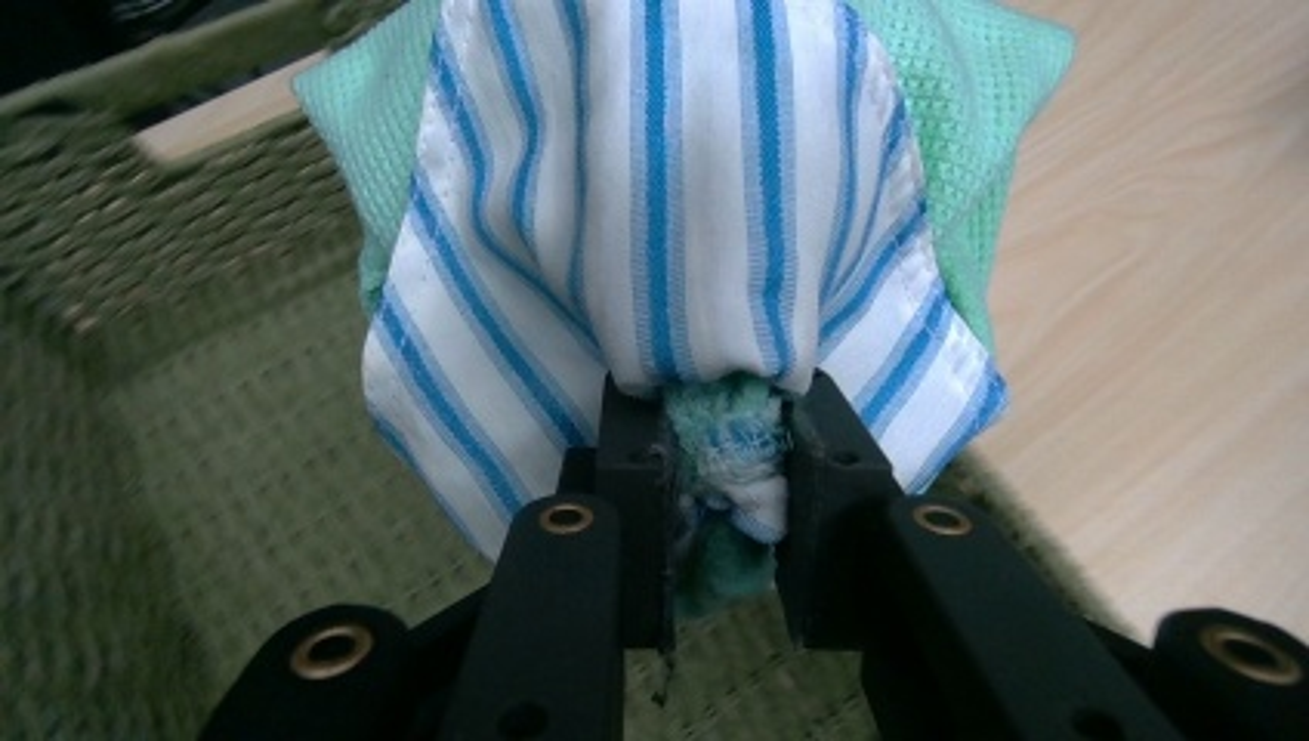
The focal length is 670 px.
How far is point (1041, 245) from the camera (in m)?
0.34
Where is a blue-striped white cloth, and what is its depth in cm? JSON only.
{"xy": [665, 233], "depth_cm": 8.1}
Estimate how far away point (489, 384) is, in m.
0.11
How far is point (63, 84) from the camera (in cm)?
24.1
